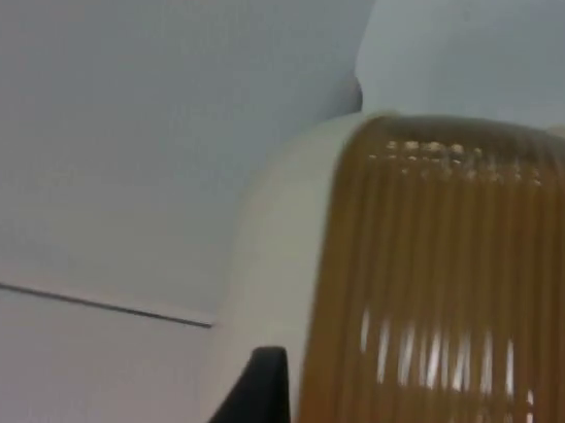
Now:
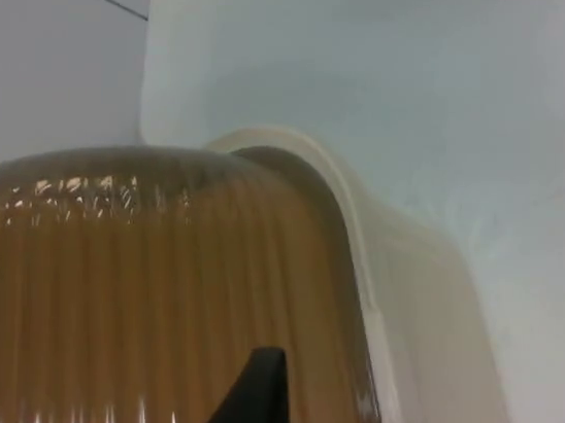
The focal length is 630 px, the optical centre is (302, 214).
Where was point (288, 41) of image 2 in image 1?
[547, 36]
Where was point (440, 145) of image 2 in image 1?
out of view
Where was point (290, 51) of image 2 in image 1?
[547, 46]
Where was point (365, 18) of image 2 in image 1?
out of view
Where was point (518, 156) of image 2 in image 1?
out of view
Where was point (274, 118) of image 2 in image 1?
[518, 103]
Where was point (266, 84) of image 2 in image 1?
[515, 70]
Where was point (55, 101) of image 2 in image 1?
[298, 30]
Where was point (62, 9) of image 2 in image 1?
out of view
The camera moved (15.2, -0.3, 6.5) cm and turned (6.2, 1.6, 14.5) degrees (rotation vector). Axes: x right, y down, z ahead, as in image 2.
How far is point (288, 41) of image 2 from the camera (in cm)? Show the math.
In image 1: (547, 36)
Lens distortion: small
Without the rotation = (547, 36) rotated by (-6.2, -1.6, -14.5) degrees = (479, 57)
Disparity in x = 479 − 288 = 191 px
Pixels from centre = 479 − 302 = 177 px
Depth = (focal length × move right − pixels from centre × move ahead) / disparity = (630 × 15.2 − 177 × 6.5) / 191 = (9576 − 1150.5) / 191 = 8425.5 / 191 = 44.1 cm
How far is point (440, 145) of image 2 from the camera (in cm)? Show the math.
In image 1: out of view, so can't triangulate
Depth by eye ≈ 35.7 cm
